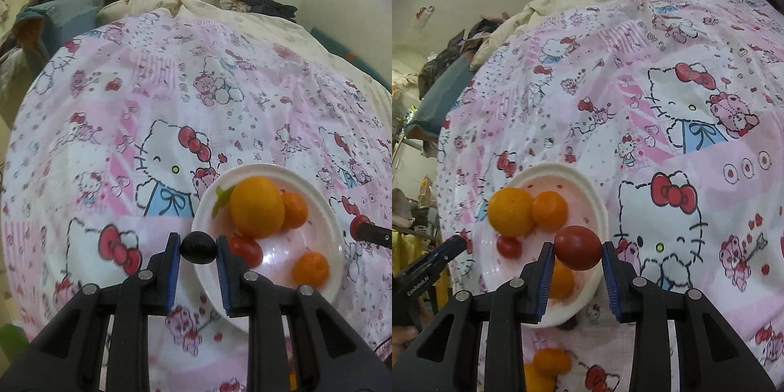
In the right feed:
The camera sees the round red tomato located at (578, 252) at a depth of 11.3 centimeters.
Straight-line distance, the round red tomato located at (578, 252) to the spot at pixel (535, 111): 25.6 centimeters.
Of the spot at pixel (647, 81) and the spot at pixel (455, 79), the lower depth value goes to the spot at pixel (647, 81).
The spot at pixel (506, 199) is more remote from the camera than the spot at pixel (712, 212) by 7.4 centimeters.
